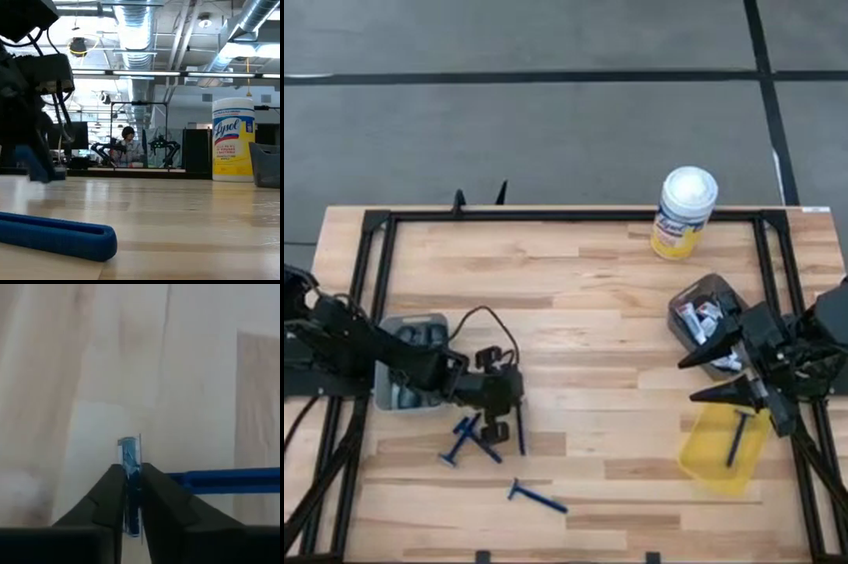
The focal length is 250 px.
what depth is pixel 161,507 at
A: 36 mm
B: 142 mm
C: 283 mm
D: 72 mm
-> D
Estimate how far from the lens pixel 28,453 is.
A: 119 mm
B: 59 mm
-> A
Tell me the distance between pixel 149,415 and the blue handle at 264,479.
A: 106 mm
B: 33 mm
C: 60 mm
-> C
Is it the blue handle at 264,479 or pixel 243,369 that's farther from the camera?
A: the blue handle at 264,479
B: pixel 243,369
-> B
From this vantage point, how far off is pixel 97,389?
A: 291 mm
B: 134 mm
-> B
Does the gap between the lens and pixel 149,415 exceed 170 mm?
A: No
B: Yes
-> A
Who's closer to the camera, pixel 136,471 or pixel 98,337?
A: pixel 98,337
B: pixel 136,471
-> B
In three-dimensional space, how far apart are pixel 136,471 and pixel 98,337?
A: 150 mm
B: 46 mm
C: 83 mm
-> C
